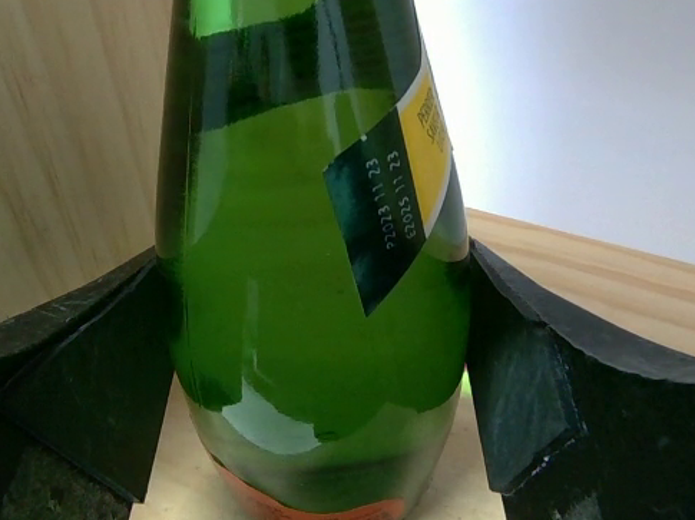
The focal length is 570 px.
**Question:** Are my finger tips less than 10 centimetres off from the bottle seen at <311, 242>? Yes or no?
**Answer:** yes

